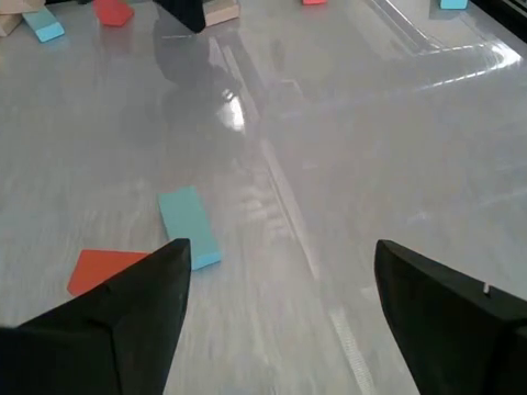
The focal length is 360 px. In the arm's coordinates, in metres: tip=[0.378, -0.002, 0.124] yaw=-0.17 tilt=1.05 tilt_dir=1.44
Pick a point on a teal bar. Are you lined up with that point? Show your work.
Teal bar: pixel (189, 226)
Spot straight below the gripper: (282, 366)
Error right in the picture ≈ -0.059 m
Error up in the picture ≈ 0.087 m
Picture right, in the arm's axes = (cos(yaw), sin(yaw)) = (cos(-0.17), sin(-0.17)) = (0.986, -0.169)
Picture up, in the arm's axes = (-sin(yaw), cos(yaw)) = (0.169, 0.986)
Move = error right · picture right + error up · picture up = -0.059 · (0.986, -0.169) + 0.087 · (0.169, 0.986) = (-0.043, 0.096) m
Target = tip + move = (0.378, -0.002) + (-0.043, 0.096) = (0.335, 0.094) m
Length of the move = √((-0.043)² + 0.096²) = 0.105 m
Lined up (within 0.02 m)? 0.105 ≥ 0.02, so no
